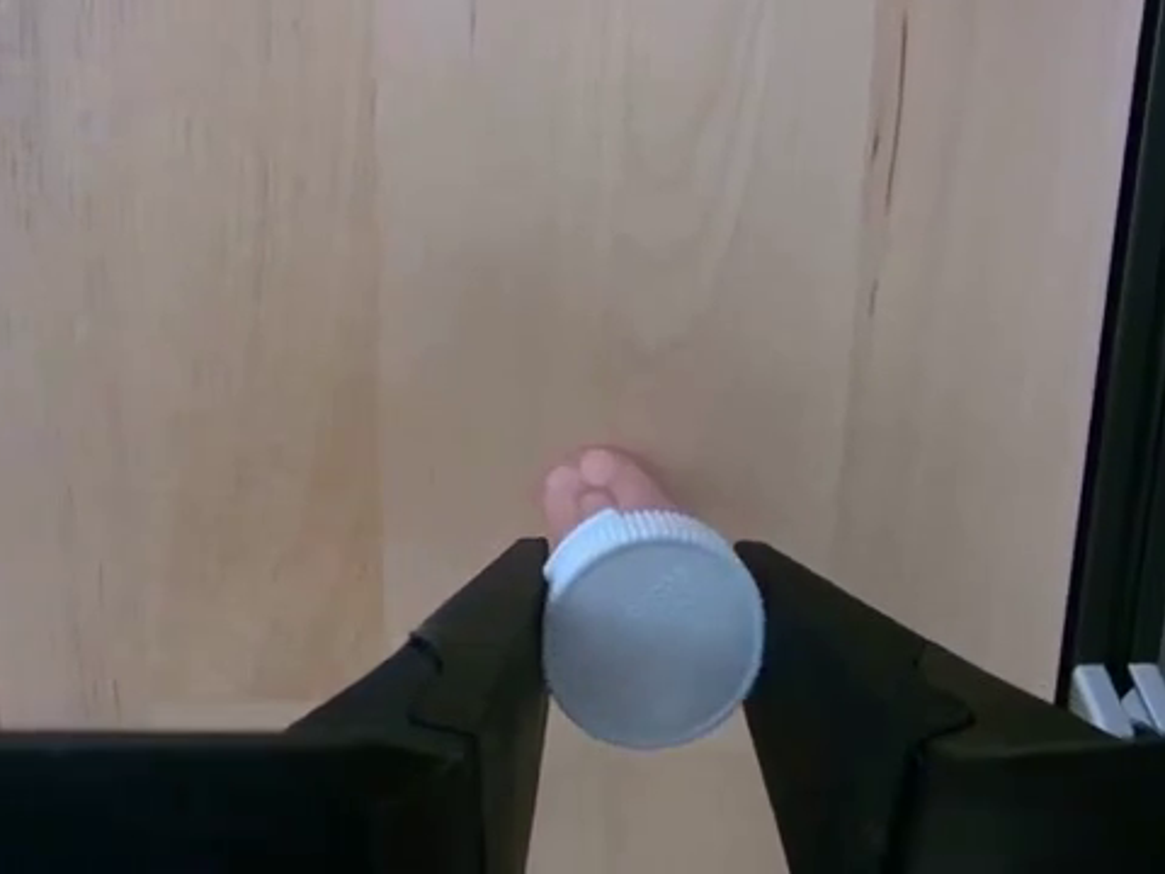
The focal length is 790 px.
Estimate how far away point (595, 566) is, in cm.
8.4
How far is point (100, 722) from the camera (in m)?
0.15
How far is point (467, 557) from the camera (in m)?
0.15
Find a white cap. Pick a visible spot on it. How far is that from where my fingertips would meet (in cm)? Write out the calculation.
Where the fingertips would meet: pixel (655, 581), depth ≈ 11.0 cm
White cap: pixel (656, 615), depth ≈ 8.4 cm
Forward = object depth − fingertip depth = 8.4 − 11.0 = -2.6 cm
Right of the fingertips ≈ -0.2 cm
Down from the fingertips ≈ -0.1 cm
Total distance = √(forward² + right² + down²) = √((-2.6)² + (-0.2)² + (-0.1)²) = 2.6 cm
